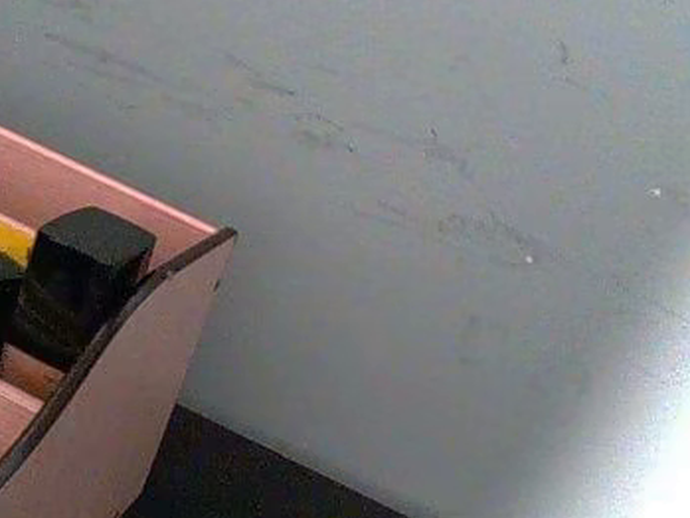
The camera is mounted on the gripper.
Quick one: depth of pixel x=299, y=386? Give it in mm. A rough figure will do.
about 435 mm
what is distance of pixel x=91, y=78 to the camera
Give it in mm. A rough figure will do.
about 411 mm
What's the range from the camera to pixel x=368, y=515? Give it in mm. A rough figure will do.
about 410 mm
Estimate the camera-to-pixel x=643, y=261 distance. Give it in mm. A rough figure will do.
about 385 mm
